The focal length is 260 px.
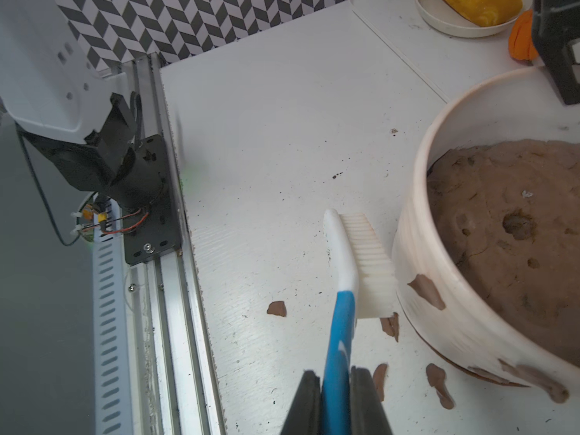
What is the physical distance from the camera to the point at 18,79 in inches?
8.69

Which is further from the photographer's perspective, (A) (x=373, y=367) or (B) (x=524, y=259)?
(A) (x=373, y=367)

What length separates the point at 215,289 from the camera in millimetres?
323

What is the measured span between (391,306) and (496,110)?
177mm

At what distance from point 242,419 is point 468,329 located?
23.8cm

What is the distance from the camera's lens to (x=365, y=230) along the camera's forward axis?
140 millimetres

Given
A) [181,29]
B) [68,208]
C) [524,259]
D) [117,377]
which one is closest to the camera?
[524,259]

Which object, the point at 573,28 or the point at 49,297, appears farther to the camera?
the point at 49,297

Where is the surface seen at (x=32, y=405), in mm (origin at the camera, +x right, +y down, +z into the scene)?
(-276, 190, 306)

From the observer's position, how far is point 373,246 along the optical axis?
13.0 cm

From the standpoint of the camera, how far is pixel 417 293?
0.17 meters

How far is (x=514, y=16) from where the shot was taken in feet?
1.28

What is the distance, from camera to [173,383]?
0.958ft

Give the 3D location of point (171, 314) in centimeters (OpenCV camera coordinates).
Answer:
(-13.8, 10.9, 32.2)

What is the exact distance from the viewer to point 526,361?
11.2 cm

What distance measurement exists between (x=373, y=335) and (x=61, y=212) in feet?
1.49

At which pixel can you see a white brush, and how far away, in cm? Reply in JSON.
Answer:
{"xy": [347, 268], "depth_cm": 11.5}

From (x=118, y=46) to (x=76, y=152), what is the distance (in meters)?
0.34
